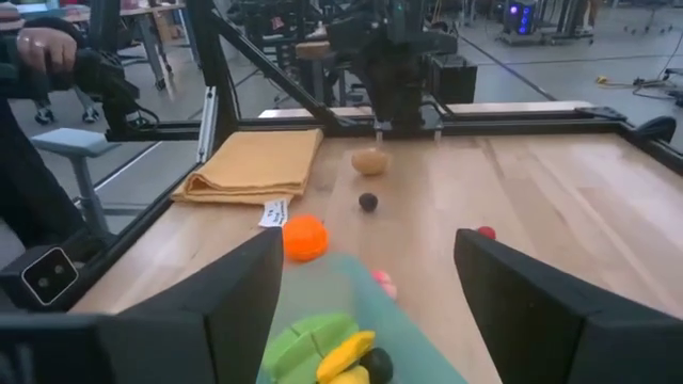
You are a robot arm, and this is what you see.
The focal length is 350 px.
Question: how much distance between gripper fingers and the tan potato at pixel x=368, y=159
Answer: 16.2 inches

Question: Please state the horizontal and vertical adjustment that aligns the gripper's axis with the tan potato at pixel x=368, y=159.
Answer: 1.2 inches to the right and 3.3 inches down

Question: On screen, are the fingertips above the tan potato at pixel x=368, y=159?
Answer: no

